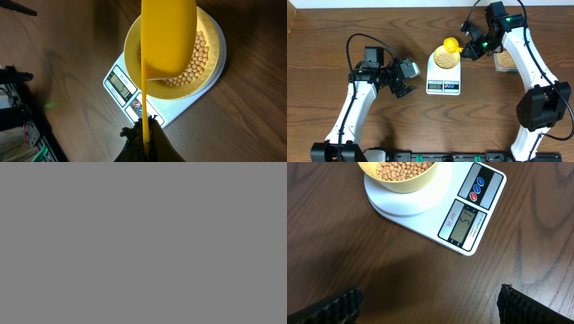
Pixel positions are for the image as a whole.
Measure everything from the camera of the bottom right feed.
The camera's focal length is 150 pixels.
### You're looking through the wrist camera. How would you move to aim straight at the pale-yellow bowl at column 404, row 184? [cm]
3.3 centimeters left and 5.8 centimeters up should do it.

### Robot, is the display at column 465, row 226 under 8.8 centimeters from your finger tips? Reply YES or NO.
NO.

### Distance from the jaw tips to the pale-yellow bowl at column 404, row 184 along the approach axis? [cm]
Close to 12.5 centimeters.

